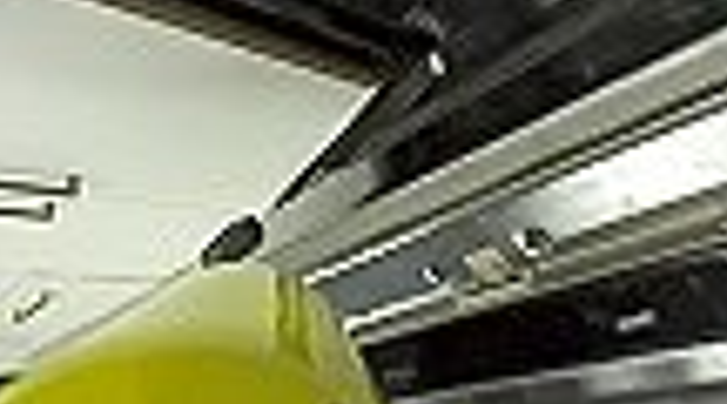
The dishwasher near (595,164) sits 215 mm from the camera.
Straight-line distance, the surface at (265,380) to the dishwasher near (595,164): 132 mm.
From where the picture was taken, the surface at (265,380) is about 151 mm away.
